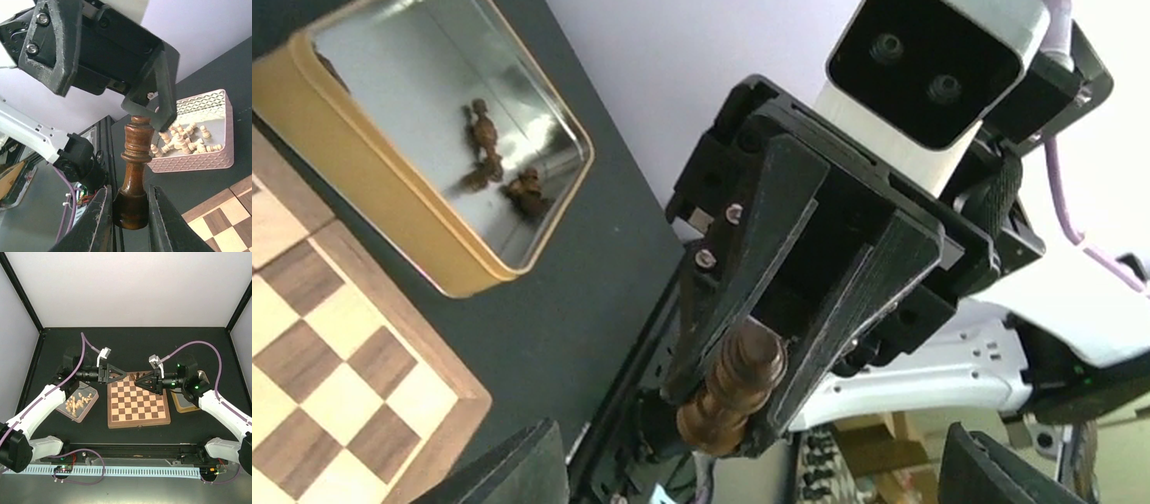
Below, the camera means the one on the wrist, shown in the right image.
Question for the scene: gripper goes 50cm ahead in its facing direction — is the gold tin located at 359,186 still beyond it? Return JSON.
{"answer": false}
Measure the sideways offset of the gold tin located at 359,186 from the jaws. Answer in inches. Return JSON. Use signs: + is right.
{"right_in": -9.2}
